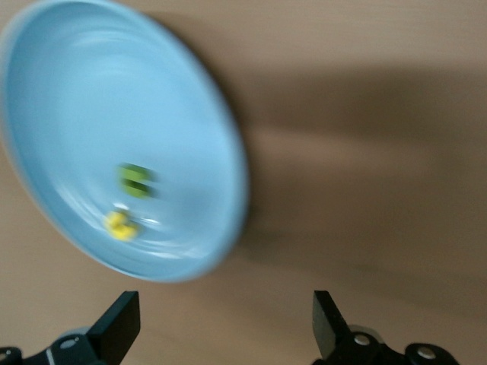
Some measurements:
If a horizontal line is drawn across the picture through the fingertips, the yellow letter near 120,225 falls above it.
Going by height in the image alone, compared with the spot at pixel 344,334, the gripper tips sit higher.
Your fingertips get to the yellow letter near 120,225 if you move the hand 9 centimetres left, 2 centimetres up and 8 centimetres forward.
